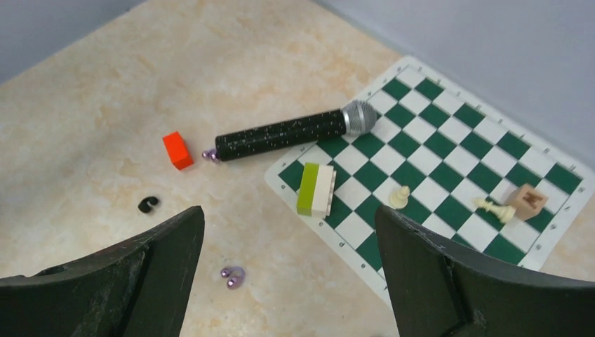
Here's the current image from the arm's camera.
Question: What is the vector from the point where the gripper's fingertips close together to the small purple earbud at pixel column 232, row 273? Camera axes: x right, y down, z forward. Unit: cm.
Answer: (-7.8, 11.0, 23.5)

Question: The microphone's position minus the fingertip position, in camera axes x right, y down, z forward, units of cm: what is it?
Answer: (7.8, -8.9, 27.5)

